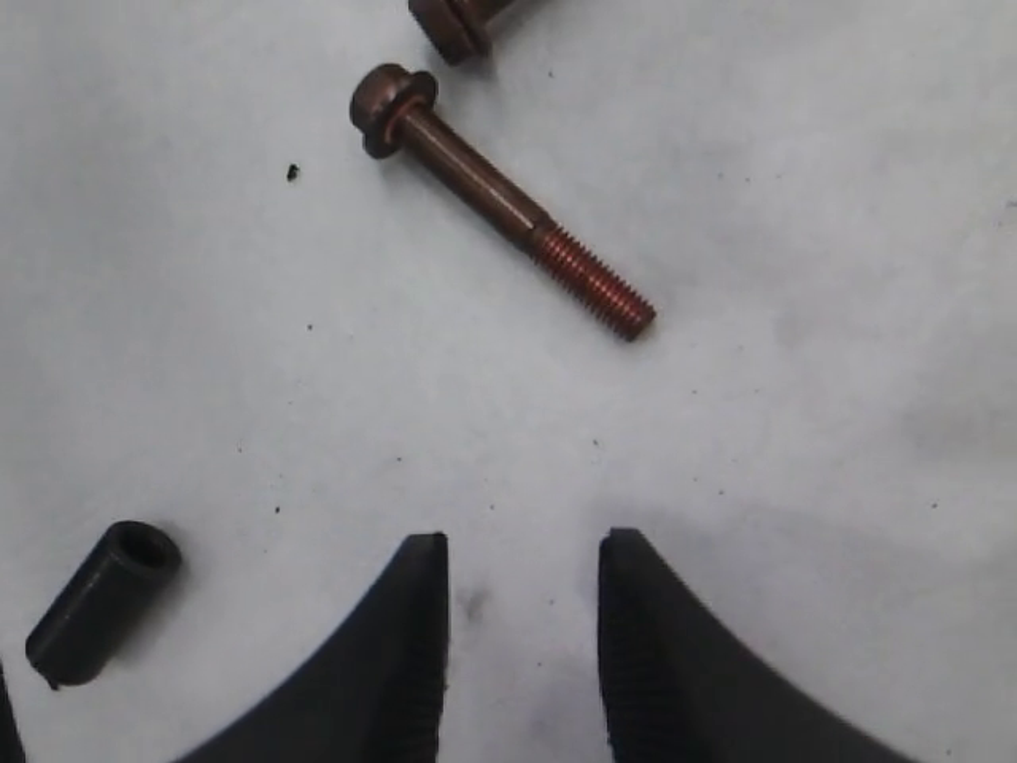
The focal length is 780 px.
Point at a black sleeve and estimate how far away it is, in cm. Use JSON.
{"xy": [102, 603], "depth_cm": 17.1}
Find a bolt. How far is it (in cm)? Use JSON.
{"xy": [501, 201], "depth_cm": 15.5}
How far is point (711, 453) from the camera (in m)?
0.16
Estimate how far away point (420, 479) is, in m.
0.17
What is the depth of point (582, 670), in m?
0.16
